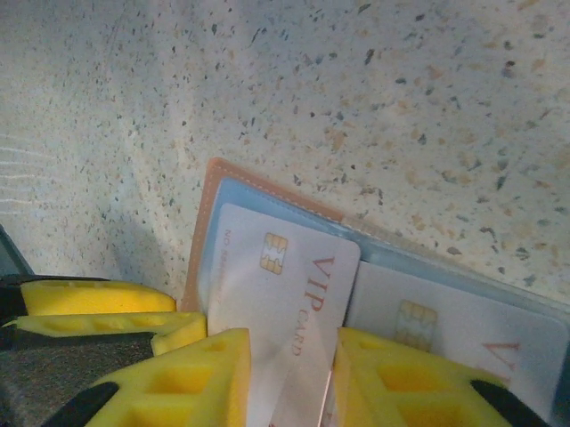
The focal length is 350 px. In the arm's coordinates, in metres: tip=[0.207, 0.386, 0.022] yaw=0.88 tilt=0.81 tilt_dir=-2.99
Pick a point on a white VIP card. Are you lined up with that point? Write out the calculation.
White VIP card: pixel (283, 275)
Where the gripper would land if it went straight down: (304, 340)
Gap right in the picture ≈ -0.007 m
Gap up in the picture ≈ 0.018 m
Picture right, in the arm's axes = (cos(yaw), sin(yaw)) = (cos(0.88), sin(0.88)) = (0.637, 0.771)
Picture up, in the arm's axes = (-sin(yaw), cos(yaw)) = (-0.771, 0.637)
Move = gap right × picture right + gap up × picture up = -0.007 × (0.637, 0.771) + 0.018 × (-0.771, 0.637) = (-0.018, 0.006) m
Goal = tip + move = (0.207, 0.386) + (-0.018, 0.006) = (0.189, 0.392) m
Length of the move = √((-0.018)² + 0.006²) = 0.019 m
Lined up (within 0.02 m)? 0.019 < 0.02, so yes
